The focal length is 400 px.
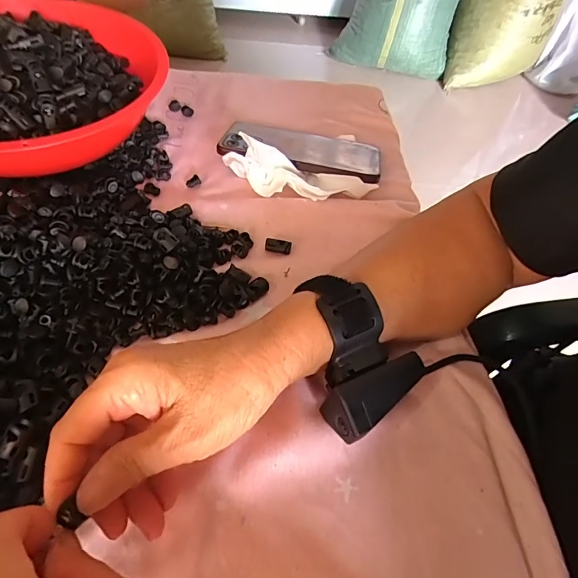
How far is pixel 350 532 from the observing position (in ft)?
0.787

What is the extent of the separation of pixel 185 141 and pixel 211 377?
0.301 metres

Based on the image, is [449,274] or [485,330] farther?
[485,330]

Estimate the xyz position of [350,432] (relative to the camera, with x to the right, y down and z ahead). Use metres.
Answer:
(0.036, 0.083, 0.238)

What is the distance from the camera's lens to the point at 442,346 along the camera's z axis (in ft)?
1.027

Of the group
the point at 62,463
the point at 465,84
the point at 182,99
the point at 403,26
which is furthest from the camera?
the point at 465,84

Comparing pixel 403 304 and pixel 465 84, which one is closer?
pixel 403 304

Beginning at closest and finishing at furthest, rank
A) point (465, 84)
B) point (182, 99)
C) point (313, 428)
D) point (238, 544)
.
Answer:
point (238, 544) → point (313, 428) → point (182, 99) → point (465, 84)

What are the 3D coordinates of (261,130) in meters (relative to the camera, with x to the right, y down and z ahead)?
(-0.030, -0.170, 0.423)

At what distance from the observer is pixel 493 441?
0.278 m

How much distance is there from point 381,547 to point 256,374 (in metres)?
0.126

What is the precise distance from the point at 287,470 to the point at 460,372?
0.474 feet

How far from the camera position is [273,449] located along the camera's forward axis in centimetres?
25.1

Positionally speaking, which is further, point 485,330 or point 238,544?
point 485,330

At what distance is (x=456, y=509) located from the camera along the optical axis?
0.818 ft

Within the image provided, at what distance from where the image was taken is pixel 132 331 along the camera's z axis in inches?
11.41

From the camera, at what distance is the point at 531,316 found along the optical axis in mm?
357

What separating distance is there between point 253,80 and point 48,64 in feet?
0.826

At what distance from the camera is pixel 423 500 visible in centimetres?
25.2

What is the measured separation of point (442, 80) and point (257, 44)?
0.803 metres

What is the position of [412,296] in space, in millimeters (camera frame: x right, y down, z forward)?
(83, 4, 272)

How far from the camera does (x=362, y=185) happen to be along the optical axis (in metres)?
0.375

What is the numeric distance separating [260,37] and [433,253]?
1.798 m
